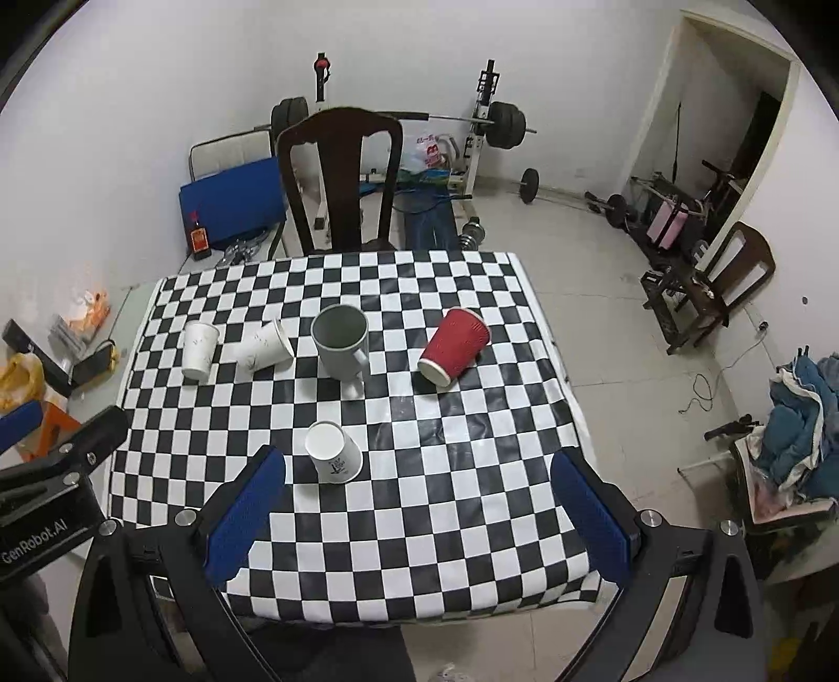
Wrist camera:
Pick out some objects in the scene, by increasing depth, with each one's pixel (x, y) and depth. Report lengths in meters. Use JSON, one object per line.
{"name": "white paper cup", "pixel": [336, 458], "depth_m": 0.380}
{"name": "white paper cup", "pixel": [201, 339], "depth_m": 0.481}
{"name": "white paper cup", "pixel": [270, 345], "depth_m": 0.487}
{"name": "red paper cup", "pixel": [462, 333], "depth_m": 0.508}
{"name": "gray mug", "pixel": [339, 333], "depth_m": 0.509}
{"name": "dark wooden chair", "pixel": [338, 133], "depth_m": 0.857}
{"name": "red labeled bottle", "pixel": [199, 240], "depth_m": 1.054}
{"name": "blue folder", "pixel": [230, 204], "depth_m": 1.062}
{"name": "barbell", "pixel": [505, 126], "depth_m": 1.519}
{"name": "white plastic bag", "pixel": [421, 152], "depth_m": 1.729}
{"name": "dumbbell", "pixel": [616, 210], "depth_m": 2.211}

